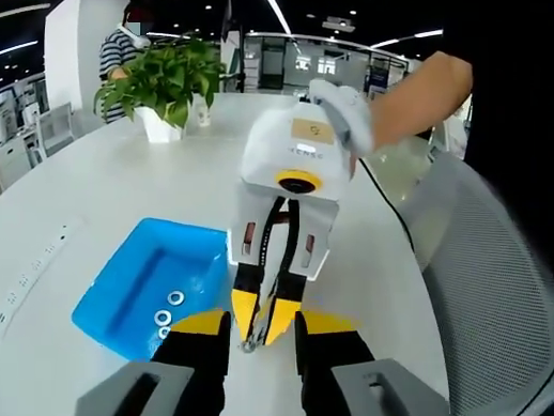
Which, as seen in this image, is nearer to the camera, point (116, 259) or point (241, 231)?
point (241, 231)

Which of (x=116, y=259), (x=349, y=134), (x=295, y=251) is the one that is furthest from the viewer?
(x=116, y=259)

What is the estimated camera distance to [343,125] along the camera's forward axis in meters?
0.130

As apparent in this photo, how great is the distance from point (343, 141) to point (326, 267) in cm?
19.3

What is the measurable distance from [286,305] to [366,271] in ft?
0.540

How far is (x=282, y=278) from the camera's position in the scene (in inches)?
6.70

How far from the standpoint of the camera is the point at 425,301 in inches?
9.43

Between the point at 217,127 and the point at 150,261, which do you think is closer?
the point at 150,261

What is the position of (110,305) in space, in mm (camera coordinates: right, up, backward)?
(-181, -108, -181)

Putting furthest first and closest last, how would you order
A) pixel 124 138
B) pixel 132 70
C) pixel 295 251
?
pixel 124 138
pixel 132 70
pixel 295 251

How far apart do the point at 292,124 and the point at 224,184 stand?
1.093 feet

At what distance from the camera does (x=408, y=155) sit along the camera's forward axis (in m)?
3.230

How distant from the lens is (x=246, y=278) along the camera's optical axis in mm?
168

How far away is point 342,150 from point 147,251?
0.259 meters

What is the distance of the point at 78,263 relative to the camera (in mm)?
228

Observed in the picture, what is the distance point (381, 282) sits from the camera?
0.877 ft

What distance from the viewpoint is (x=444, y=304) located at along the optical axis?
0.780ft

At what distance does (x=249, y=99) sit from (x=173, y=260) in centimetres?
131.3

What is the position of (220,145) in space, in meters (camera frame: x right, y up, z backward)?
(-0.157, 0.176, -0.610)

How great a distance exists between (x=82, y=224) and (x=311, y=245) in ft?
1.287

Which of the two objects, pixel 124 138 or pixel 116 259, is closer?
pixel 116 259

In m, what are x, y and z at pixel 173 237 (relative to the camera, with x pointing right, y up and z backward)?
(-0.129, -0.038, -0.261)

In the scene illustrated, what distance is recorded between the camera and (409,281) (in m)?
0.268
